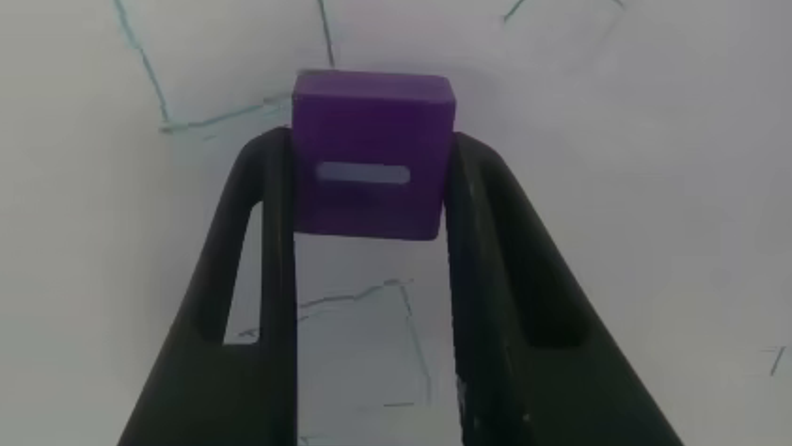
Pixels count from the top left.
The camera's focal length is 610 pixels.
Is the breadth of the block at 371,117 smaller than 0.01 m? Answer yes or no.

No.

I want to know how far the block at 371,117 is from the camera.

0.111 m.

